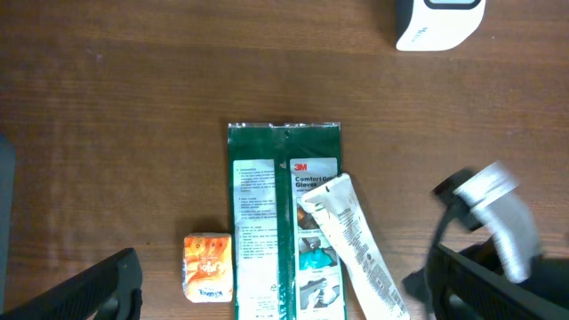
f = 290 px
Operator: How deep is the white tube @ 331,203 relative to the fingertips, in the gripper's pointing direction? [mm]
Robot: 226 mm.
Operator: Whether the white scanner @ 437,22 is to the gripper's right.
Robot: Yes.
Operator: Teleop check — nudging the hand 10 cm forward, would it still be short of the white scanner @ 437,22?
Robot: Yes.
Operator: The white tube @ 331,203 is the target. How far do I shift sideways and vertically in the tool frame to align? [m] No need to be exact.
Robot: 0.06 m right, 0.13 m down.
